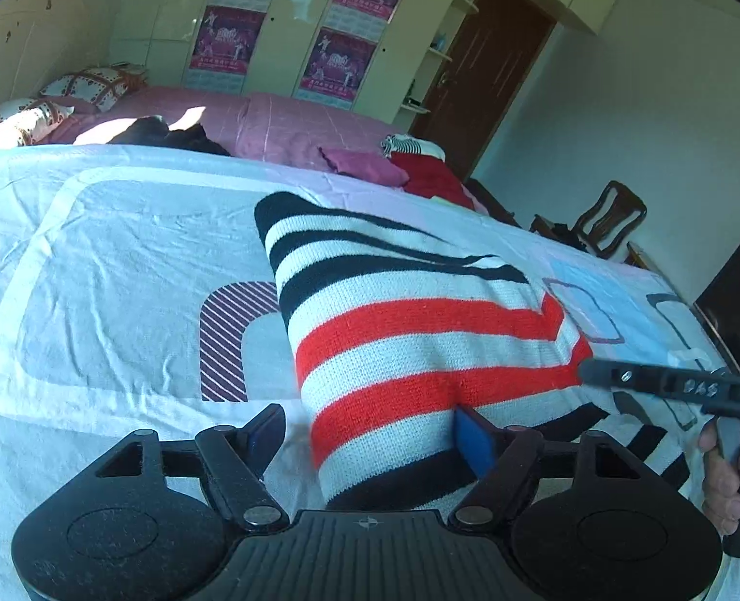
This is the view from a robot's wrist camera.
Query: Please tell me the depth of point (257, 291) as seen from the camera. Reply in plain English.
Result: 0.22 m.
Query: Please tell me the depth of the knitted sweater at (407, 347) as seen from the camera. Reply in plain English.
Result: 0.14 m.
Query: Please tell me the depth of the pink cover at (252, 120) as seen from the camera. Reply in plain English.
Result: 1.20 m.
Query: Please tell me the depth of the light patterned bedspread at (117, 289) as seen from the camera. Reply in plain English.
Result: 0.18 m.
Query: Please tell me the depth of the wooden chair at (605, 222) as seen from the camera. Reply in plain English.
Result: 2.10 m.
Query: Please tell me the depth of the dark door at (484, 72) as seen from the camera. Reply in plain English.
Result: 2.65 m.
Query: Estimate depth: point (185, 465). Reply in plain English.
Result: It's 0.08 m away.
